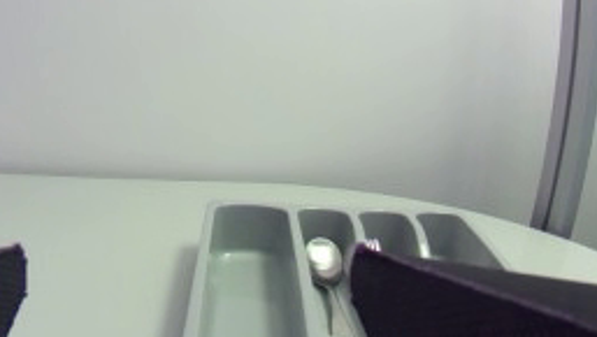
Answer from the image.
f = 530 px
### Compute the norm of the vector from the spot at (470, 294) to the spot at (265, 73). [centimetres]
approx. 74.1cm

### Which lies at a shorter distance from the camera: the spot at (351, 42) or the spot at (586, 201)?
the spot at (351, 42)

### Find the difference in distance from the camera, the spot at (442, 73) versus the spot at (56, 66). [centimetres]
approx. 14.8cm

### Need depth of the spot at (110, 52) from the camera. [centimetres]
approx. 72.5cm

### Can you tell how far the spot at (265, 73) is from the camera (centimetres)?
approx. 79.0cm

